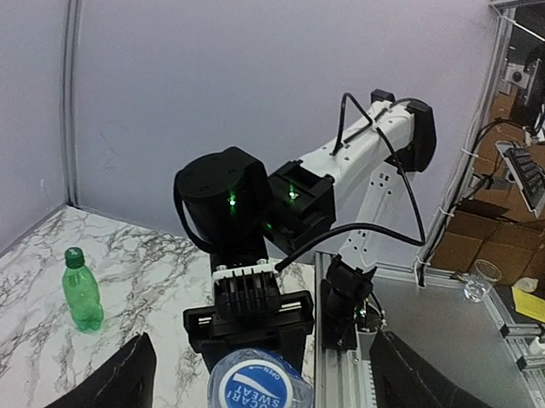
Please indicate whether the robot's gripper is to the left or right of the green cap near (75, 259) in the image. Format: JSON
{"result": "right"}

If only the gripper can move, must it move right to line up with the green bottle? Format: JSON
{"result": false}

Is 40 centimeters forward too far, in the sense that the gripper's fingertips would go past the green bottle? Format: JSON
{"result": true}

